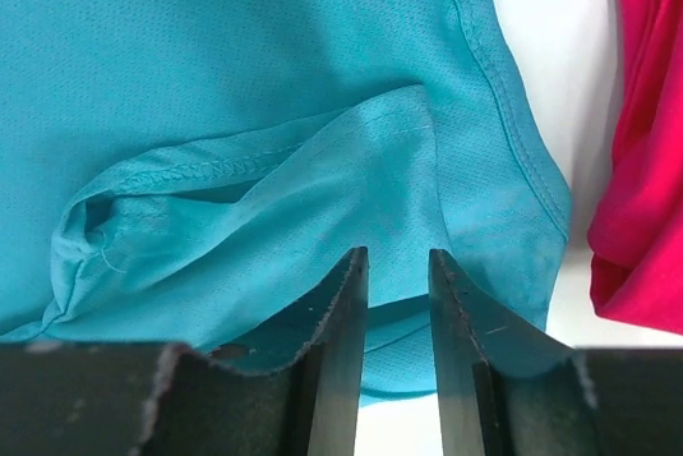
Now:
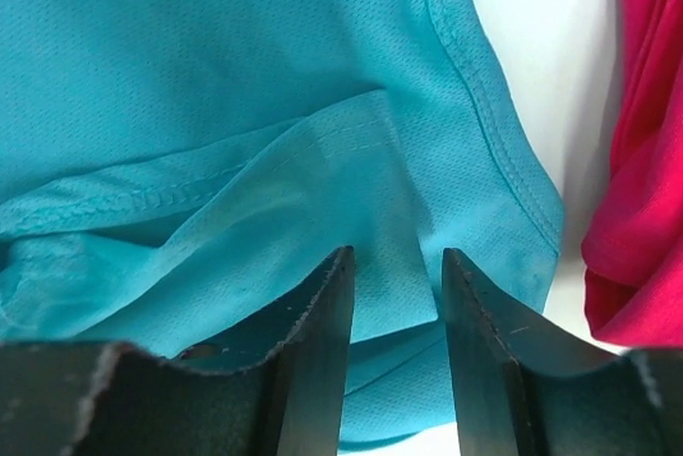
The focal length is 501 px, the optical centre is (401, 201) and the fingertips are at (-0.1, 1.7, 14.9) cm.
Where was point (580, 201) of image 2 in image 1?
[586, 191]
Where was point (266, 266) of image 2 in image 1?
[315, 233]
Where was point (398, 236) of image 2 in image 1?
[428, 212]
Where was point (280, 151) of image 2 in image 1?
[333, 132]
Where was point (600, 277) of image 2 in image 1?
[603, 259]
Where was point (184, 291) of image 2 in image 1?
[247, 249]
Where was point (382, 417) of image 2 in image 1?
[408, 368]
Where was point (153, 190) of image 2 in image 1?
[229, 161]
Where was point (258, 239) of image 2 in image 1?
[311, 208]
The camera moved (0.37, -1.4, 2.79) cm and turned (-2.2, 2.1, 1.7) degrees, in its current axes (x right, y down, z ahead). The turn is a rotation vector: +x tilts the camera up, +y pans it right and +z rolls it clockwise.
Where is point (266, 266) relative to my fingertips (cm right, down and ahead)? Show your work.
In image 1: (315, 233)
Lens distortion: small
Without the rotation = (315, 233) rotated by (2.2, -2.1, -1.7) degrees = (297, 217)
Disparity in y = 217 - 266 = -49 px
Pixels from centre = 217 - 201 = 16 px
Depth = (focal length * move down - pixels from centre * move ahead) / disparity = (501 * (-1.4) - 16 * 2.79) / (-49) = (-701.4 - 44.64) / (-49) = -746.04 / (-49) = 15.2 cm
Right of the camera = (x - centre x) * depth / focal length = (266 - 401) * 15.2 / 501 = -4.1 cm
Down from the camera = (y - centre y) * depth / focal length = (266 - 201) * 15.2 / 501 = 2.0 cm
Offset = (right, down, depth) - fingertips = (-4.1, 2.0, 15.2) - (-0.1, 1.7, 14.9) = (-4.0, 0.3, 0.3) cm
Between the fingers? maybe
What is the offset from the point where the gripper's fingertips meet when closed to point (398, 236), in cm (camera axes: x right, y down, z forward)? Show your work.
In image 1: (428, 212)
Lens distortion: small
Without the rotation = (428, 212) rotated by (2.2, -2.1, -1.7) degrees = (410, 192)
Disparity in y = 192 - 236 = -44 px
Pixels from centre = 192 - 201 = -9 px
Depth = (focal length * move down - pixels from centre * move ahead) / disparity = (501 * (-1.4) - (-9) * 2.79) / (-44) = (-701.4 - (-25.11)) / (-44) = -676.29 / (-44) = 15.4 cm
Right of the camera = (x - centre x) * depth / focal length = (398 - 401) * 15.4 / 501 = -0.1 cm
Down from the camera = (y - centre y) * depth / focal length = (236 - 201) * 15.4 / 501 = 1.1 cm
Offset = (right, down, depth) - fingertips = (-0.1, 1.1, 15.4) - (-0.1, 1.7, 14.9) = (0.0, -0.6, 0.5) cm
Between the fingers? maybe
